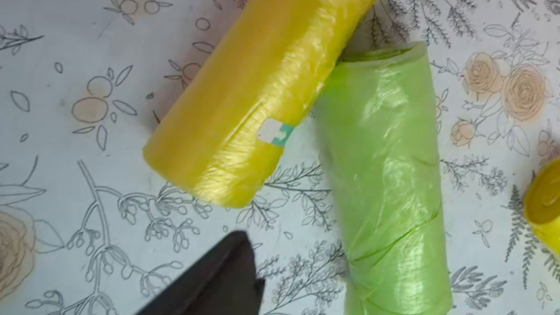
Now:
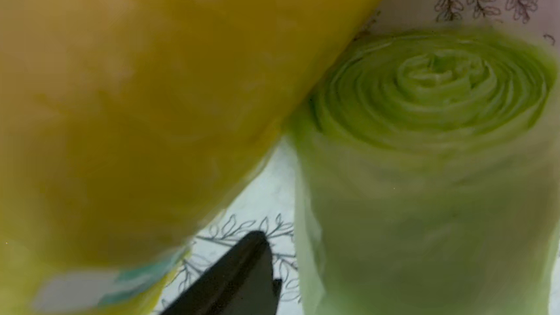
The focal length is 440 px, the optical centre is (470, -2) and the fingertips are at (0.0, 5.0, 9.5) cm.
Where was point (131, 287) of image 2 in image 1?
[280, 138]
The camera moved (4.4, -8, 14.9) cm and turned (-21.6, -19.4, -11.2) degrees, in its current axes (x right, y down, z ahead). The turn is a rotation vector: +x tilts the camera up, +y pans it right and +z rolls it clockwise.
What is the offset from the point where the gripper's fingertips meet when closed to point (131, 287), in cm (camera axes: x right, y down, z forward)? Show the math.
In image 1: (280, 138)
Lens distortion: small
Corrected for the turn = (280, 138) rotated by (21.6, 19.4, 11.2) degrees = (438, -58)
Shift in y = -58 - 287 = -345 px
Pixels from centre = -58 - (-2) = -56 px
Depth = (focal length * move down - pixels from centre * move ahead) / shift = (440 * (-8) - (-56) * 14.9) / (-345) = (-3520 - (-834.4)) / (-345) = -2685.6 / (-345) = 7.8 cm
Right of the camera ~ -6.0 cm
Down from the camera ~ 4.8 cm
From the fingertips = (right, down, depth) - fingertips = (-6.0, 4.8, 7.8) - (0.0, 5.0, 9.5) = (-6.0, -0.2, -1.7) cm
If I closed now, would that point be between the fingertips? no
